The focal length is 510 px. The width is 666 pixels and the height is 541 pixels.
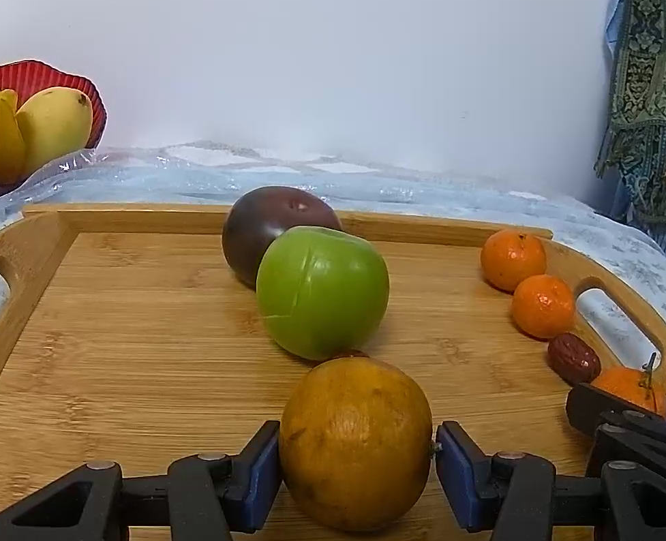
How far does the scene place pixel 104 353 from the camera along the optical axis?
212 millimetres

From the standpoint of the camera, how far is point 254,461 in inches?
4.51

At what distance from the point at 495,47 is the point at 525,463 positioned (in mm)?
686

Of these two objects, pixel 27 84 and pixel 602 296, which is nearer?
pixel 602 296

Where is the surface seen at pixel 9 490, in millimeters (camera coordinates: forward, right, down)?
(140, -116, 74)

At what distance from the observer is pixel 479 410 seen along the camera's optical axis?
0.209 m

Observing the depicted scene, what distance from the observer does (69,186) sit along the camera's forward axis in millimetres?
374

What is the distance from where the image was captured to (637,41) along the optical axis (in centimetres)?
61.3

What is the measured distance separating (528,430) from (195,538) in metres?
0.171

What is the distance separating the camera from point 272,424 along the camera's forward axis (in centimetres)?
14.0

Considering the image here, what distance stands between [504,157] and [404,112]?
6.76 inches

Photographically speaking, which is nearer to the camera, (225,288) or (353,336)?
(353,336)

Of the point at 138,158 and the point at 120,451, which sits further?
the point at 138,158

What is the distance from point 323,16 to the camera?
60.6cm

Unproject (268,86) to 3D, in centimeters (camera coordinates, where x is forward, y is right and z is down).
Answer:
(64.2, -8.6, -24.5)

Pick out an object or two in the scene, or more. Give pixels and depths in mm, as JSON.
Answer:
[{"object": "green apple", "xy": [323, 290], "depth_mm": 200}]

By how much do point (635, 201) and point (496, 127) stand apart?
0.755 feet

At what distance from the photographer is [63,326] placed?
224 mm
